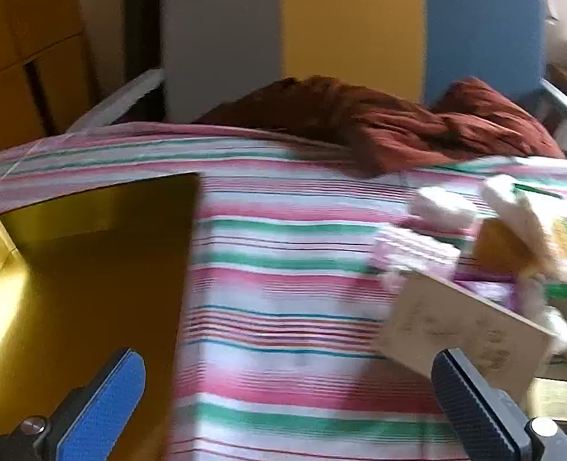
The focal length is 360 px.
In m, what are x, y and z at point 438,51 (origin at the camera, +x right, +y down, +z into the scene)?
(0.404, -0.476, 0.798)

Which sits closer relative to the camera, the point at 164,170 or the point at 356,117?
the point at 356,117

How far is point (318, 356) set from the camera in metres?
0.229

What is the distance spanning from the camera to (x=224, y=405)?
206mm

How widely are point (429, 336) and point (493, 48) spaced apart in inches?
36.51

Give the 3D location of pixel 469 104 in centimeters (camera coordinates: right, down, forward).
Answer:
(36.0, -24.8, 60.3)

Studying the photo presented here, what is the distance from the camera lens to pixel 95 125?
0.726 m

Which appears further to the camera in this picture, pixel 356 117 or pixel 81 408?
pixel 356 117

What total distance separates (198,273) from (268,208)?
105 millimetres

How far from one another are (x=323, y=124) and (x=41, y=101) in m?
1.122

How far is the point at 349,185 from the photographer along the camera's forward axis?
0.382 m

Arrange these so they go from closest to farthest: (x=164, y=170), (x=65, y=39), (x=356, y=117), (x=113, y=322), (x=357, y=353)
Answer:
(x=357, y=353) → (x=113, y=322) → (x=356, y=117) → (x=164, y=170) → (x=65, y=39)

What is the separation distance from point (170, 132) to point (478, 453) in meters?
0.561

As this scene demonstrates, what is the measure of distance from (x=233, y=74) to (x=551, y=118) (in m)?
1.155

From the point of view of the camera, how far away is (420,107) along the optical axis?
1.354 ft

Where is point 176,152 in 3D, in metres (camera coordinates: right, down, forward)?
(-0.149, -0.109, 0.477)

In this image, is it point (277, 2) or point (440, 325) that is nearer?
point (440, 325)

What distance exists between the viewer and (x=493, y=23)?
2.389 ft

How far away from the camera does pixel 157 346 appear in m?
0.246

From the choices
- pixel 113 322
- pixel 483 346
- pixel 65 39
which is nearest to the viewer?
pixel 483 346

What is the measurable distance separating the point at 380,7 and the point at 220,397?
36.96 inches

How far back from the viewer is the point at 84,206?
0.333 metres

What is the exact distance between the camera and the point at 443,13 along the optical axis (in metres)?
0.749
